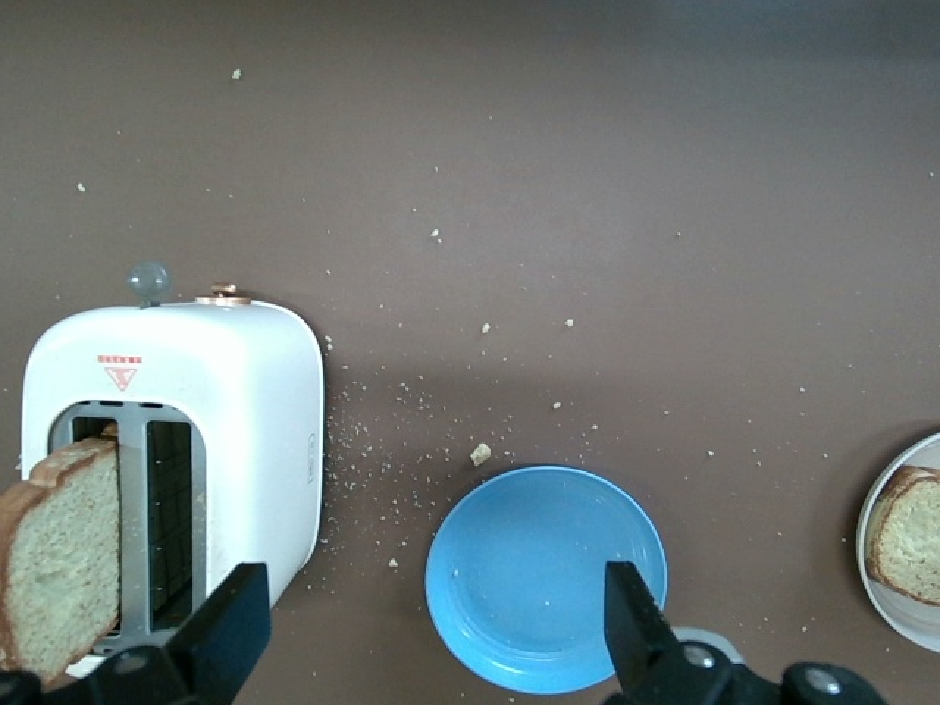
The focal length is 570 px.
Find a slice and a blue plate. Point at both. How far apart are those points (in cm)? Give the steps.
Slice: pixel (60, 517), depth ≈ 27.5 cm
Blue plate: pixel (523, 547), depth ≈ 47.8 cm
Difference in the image plane ≈ 25.6 cm
Depth difference = 47.8 − 27.5 = 20.3 cm
Distance = √(difference in the image plane² + depth difference²) = √(25.6² + 20.3²) = 32.7 cm
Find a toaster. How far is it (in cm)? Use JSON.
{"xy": [207, 382], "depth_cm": 30.9}
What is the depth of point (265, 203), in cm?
45.3
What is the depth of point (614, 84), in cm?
44.2
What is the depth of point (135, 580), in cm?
32.4
